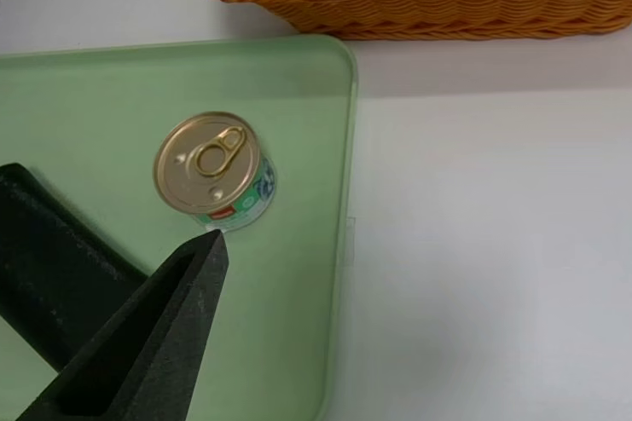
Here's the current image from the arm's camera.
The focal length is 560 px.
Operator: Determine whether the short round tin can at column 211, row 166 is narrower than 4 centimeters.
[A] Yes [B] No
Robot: B
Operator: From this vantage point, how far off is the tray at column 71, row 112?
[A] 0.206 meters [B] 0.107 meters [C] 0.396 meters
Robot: C
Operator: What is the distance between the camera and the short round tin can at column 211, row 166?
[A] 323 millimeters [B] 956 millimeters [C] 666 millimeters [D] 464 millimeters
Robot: A
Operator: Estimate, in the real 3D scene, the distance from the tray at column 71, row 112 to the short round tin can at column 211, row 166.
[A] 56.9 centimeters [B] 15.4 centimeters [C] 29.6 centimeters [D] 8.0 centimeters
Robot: B
